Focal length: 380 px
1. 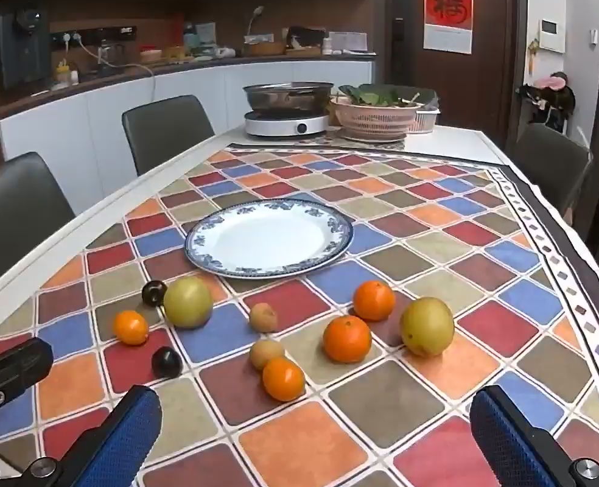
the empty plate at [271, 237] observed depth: 19.8 inches.
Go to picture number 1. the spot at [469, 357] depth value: 11.7 inches.
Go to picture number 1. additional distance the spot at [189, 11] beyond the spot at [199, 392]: 76.5 inches.
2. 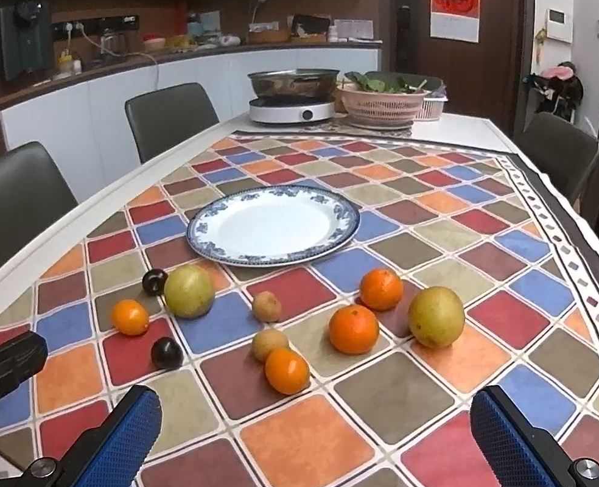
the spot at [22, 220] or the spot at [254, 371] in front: The spot at [254, 371].
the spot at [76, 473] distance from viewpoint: 2.4 inches.
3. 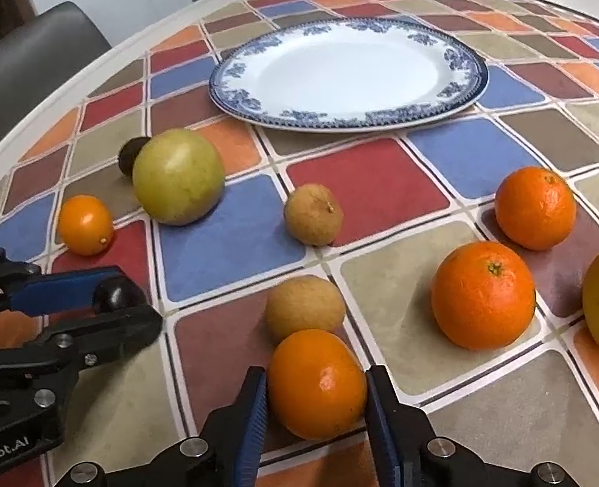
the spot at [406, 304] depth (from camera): 5.9 inches.
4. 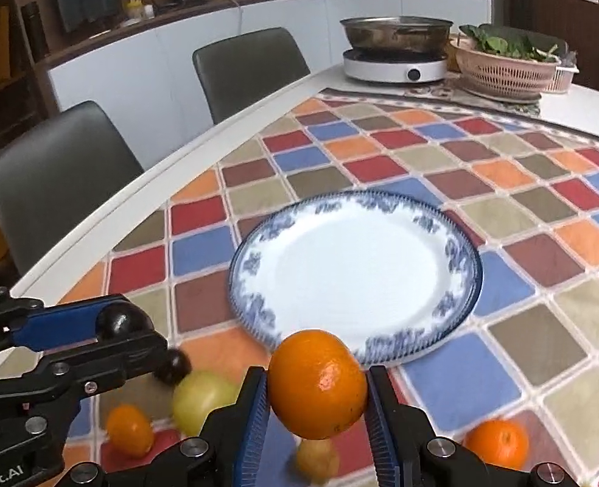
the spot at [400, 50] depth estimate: 28.3 inches.
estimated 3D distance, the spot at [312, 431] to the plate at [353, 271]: 9.1 inches.
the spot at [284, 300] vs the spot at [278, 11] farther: The spot at [278, 11].
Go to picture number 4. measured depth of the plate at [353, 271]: 12.8 inches.
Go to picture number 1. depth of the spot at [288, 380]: 10.2 inches.
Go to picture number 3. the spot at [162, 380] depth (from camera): 5.6 inches.
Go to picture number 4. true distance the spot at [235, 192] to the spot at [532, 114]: 23.2 inches.
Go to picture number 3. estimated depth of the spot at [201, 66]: 13.4 inches.
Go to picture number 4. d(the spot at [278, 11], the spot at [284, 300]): 63.8 inches.
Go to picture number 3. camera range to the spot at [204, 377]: 5.5 inches.
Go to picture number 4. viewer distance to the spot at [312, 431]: 4.0 inches.
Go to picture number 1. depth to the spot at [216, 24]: 88.4 inches.
